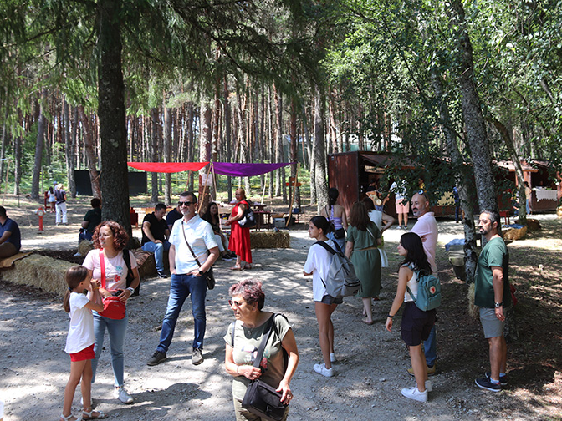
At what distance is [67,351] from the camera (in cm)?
409

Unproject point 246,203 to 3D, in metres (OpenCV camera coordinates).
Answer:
(-0.66, -0.13, 10.24)

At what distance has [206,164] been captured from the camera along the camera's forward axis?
1676cm

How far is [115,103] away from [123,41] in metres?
1.20

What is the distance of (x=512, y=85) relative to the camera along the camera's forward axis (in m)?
7.37

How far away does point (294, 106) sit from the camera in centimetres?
1155

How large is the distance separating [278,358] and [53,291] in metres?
6.78

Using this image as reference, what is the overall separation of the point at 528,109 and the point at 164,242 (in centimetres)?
668

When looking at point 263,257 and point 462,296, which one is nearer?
point 462,296

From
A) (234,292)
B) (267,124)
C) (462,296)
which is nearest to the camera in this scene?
(234,292)

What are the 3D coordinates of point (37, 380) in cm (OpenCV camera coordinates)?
(-233, 163, 513)

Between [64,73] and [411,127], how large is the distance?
27.7 feet

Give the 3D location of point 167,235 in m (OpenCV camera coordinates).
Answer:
(-2.28, 0.52, 10.79)

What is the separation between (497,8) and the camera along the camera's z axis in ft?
17.5

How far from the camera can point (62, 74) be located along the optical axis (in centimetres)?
1217

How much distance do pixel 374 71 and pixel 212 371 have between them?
18.9ft

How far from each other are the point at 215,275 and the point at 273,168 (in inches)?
325

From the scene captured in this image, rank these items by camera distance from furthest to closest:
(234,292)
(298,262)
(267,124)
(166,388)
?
(267,124) → (298,262) → (166,388) → (234,292)

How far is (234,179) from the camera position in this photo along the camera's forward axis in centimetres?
5197

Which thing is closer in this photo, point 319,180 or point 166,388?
point 166,388

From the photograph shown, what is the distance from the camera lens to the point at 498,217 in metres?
4.88

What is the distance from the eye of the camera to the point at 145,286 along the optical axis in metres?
9.09

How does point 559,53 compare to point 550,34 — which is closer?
point 550,34
